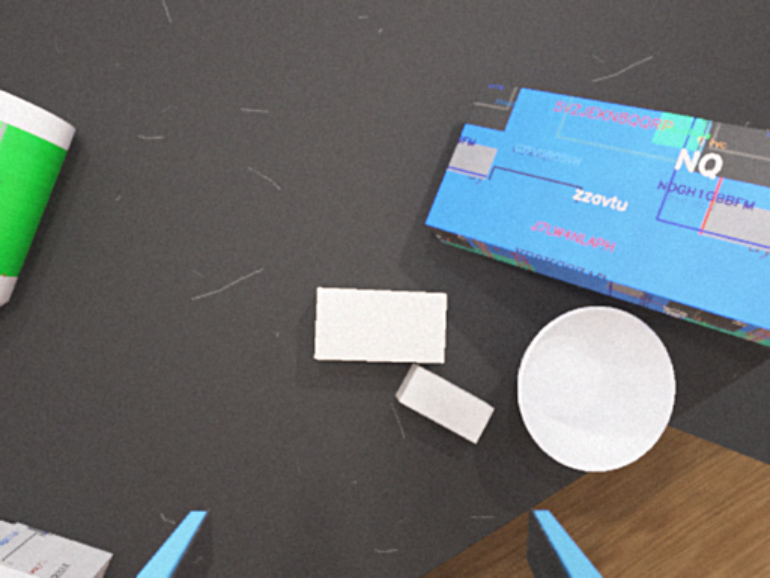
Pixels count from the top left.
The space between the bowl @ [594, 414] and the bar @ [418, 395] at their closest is 19 millimeters.
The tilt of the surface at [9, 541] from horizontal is 90°.
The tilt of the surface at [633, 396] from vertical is 23°.
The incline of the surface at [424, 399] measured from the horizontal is 0°.
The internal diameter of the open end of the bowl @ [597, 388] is 101 millimeters.
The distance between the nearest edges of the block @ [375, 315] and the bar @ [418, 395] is 4 millimeters.
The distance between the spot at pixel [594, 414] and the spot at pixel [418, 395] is 133 millimeters.
